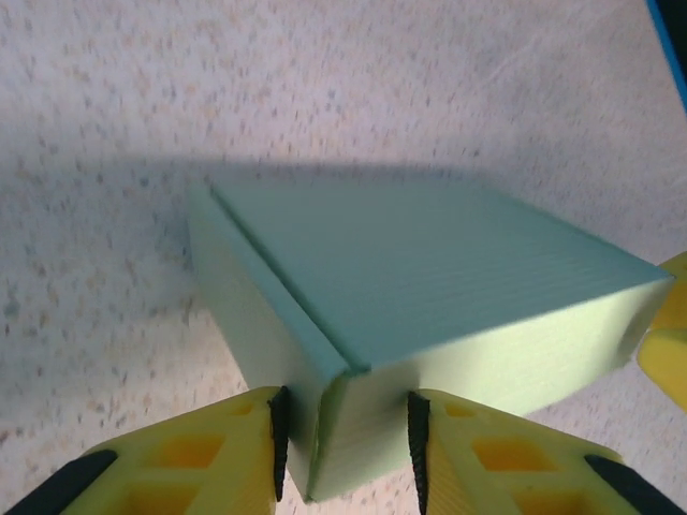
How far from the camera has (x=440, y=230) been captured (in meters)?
0.140

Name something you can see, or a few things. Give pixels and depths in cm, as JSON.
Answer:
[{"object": "pale mint-green folded card box", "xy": [429, 290], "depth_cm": 10.5}]

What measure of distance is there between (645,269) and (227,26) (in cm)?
21.1

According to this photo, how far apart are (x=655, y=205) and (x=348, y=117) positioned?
33.9cm

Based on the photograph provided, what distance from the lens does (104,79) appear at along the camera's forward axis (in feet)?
0.549

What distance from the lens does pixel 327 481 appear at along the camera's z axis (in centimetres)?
9.2

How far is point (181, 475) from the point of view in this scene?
0.058 m

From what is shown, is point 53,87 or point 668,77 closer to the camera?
point 53,87

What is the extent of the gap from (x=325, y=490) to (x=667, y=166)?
19.70 inches

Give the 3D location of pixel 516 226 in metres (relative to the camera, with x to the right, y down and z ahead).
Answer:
(0.067, -0.012, 0.160)

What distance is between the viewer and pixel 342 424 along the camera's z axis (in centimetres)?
8.3

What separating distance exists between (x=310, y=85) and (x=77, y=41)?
0.342ft

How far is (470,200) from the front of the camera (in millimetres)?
176

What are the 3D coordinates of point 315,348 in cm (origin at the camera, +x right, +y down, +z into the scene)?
(-0.5, 1.8, 8.1)

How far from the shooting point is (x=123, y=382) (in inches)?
5.75

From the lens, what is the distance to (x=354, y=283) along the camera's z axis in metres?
0.101

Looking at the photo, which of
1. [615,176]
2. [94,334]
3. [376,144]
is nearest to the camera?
[94,334]

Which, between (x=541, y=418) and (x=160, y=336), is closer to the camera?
(x=160, y=336)
